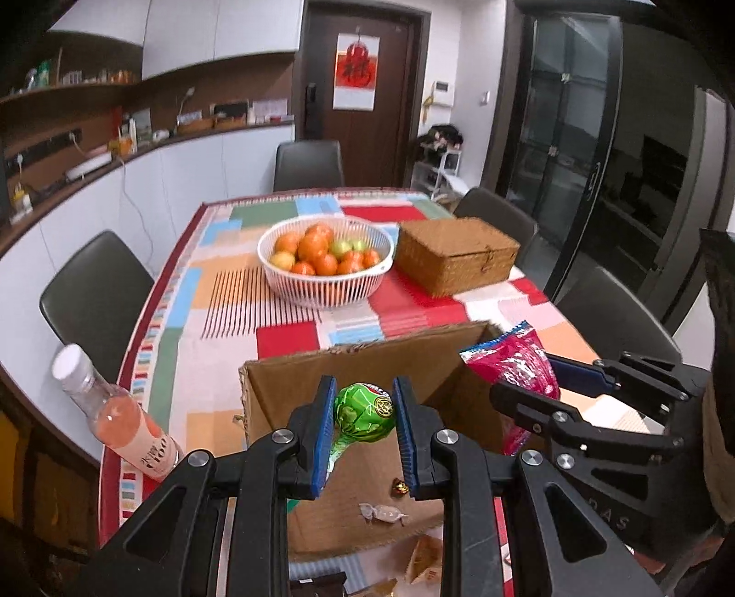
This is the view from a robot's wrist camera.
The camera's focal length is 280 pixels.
Which of these two is further from the camera: the surface at (356,233), the surface at (321,318)? Tell me briefly. The surface at (356,233) is farther.
Estimate how far the surface at (568,260) lies from the surface at (519,207) in the physical scene. Tell me briefly. About 53.6 centimeters.
Depth reading at the surface at (568,260)? Tell me briefly. The camera is 127.2 centimeters from the surface at (568,260).
In this picture, how far from the camera is the surface at (603,328)? Tell me briefly. Approximately 50.9 centimeters.
